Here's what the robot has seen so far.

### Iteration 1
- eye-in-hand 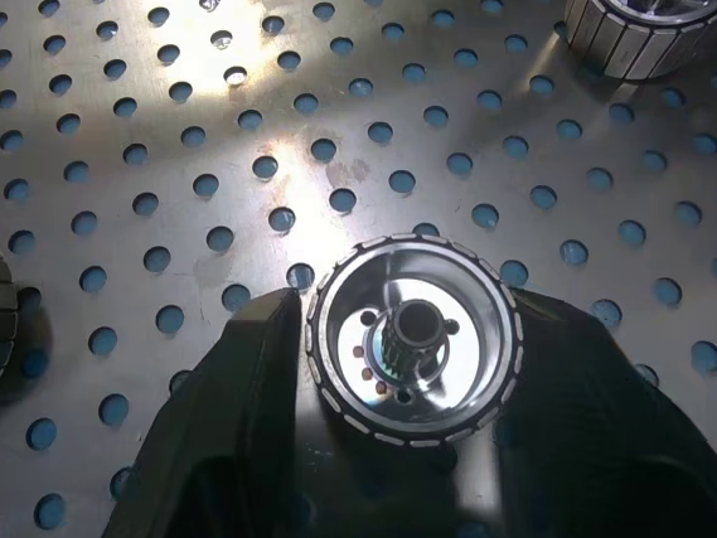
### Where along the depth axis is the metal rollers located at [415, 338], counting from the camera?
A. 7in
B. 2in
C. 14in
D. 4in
D


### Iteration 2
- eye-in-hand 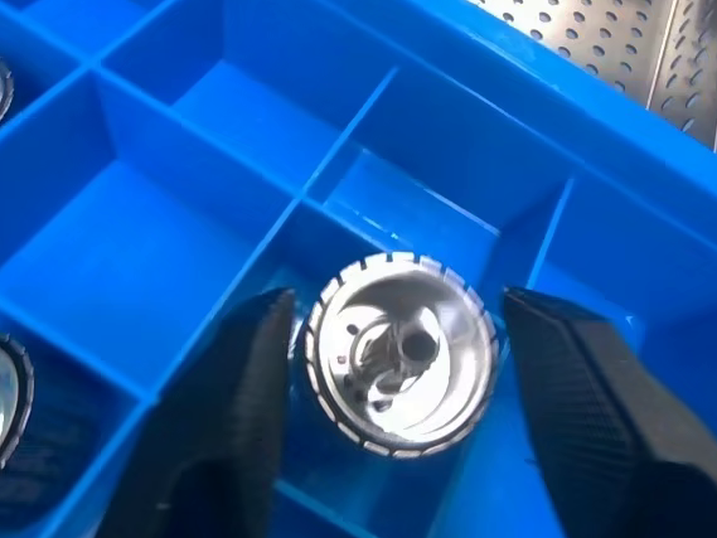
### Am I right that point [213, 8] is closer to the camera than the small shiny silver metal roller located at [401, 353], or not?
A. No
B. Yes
A

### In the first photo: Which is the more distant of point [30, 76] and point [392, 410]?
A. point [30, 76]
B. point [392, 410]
A

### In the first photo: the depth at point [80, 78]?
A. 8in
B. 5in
B

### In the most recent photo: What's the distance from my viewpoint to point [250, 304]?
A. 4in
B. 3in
A

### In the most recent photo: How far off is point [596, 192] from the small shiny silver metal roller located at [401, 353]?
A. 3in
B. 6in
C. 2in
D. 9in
A

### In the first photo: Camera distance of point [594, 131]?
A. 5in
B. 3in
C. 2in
A

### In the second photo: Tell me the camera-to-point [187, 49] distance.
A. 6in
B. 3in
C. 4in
A

